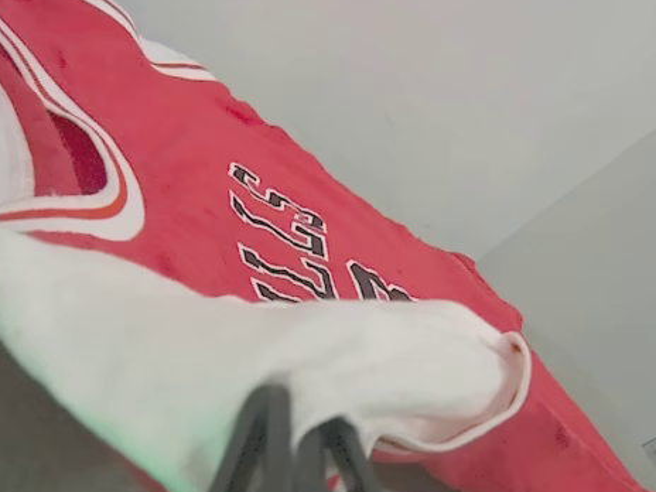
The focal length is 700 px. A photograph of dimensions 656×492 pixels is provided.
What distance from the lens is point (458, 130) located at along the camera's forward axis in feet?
2.107

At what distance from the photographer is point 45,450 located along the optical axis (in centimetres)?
16.6

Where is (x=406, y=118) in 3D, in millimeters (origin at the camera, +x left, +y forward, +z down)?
(-67, 614, -110)

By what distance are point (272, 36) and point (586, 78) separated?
0.294 m

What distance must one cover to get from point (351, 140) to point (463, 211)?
17.7cm

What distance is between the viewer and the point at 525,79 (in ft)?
2.031

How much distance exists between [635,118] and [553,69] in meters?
0.132

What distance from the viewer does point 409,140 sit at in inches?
25.03

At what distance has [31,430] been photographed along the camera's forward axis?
166 millimetres

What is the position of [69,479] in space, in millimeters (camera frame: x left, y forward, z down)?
(64, 165, 57)

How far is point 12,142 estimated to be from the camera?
22.6 cm

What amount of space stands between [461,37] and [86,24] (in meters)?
0.340

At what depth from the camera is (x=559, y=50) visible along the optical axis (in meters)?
0.605

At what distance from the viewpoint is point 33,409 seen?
0.170m

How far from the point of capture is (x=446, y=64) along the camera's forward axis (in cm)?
58.3

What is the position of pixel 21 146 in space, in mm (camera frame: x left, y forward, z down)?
(101, 228, -33)
